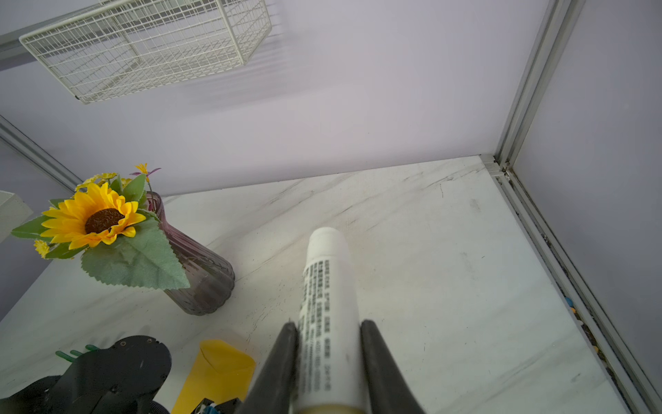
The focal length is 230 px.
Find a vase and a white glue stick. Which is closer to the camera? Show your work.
Vase: pixel (210, 273), depth ≈ 39.5 cm
White glue stick: pixel (329, 391), depth ≈ 6.3 cm
Depths: 6.3 < 39.5
Answer: white glue stick
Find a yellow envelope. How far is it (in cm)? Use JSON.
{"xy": [219, 377], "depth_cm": 36.1}
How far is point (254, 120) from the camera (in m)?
0.535
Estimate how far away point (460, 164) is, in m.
0.535
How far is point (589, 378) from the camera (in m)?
0.278
